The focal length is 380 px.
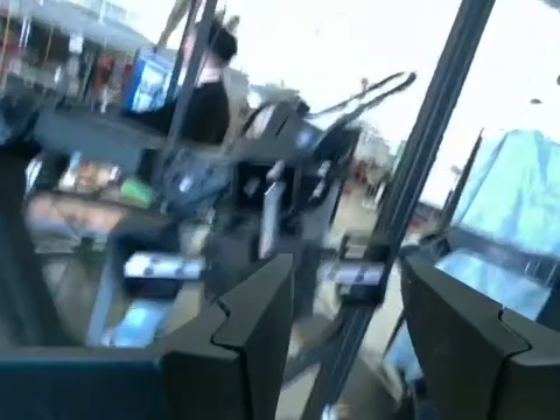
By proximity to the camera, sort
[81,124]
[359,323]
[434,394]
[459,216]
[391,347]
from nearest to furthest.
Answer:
[434,394] < [81,124] < [359,323] < [459,216] < [391,347]

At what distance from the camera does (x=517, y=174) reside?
191.0 centimetres

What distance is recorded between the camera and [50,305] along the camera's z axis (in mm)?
432

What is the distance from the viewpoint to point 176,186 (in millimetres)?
338

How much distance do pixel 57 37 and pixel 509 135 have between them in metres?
4.843

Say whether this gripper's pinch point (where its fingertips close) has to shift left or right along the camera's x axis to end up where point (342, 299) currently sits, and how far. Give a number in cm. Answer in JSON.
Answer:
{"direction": "right", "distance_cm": 2.6}

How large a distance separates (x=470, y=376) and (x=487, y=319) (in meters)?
0.011

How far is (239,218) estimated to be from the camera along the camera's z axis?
0.269 metres

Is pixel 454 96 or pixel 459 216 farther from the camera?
pixel 459 216

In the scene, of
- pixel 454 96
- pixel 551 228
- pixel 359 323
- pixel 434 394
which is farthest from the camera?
pixel 551 228

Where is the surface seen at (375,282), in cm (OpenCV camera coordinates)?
(7.0, 5.4, 27.3)

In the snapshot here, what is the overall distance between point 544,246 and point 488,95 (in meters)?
2.250

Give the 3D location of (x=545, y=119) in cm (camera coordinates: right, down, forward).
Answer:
(227.3, -77.6, 301.9)

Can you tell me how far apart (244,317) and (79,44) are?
5.367m

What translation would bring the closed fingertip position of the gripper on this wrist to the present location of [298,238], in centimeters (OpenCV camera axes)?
(-0.8, -0.1, 14.8)

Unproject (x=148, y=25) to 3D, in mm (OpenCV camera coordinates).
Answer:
(-1465, -2083, 4399)

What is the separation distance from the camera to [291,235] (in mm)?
257

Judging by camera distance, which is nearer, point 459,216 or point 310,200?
point 310,200

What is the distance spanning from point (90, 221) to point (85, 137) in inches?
43.66

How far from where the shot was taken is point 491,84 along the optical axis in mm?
3408

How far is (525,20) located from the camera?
3.052m

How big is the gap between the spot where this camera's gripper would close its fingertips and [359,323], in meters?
0.446

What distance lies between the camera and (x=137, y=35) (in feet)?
14.566

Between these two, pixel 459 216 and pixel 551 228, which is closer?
pixel 551 228

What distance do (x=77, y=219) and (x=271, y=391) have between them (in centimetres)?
144.6

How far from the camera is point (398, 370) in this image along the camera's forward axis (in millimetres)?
2450

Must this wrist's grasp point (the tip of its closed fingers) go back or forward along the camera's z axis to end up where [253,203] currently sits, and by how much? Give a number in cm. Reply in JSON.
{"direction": "forward", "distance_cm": 16.3}
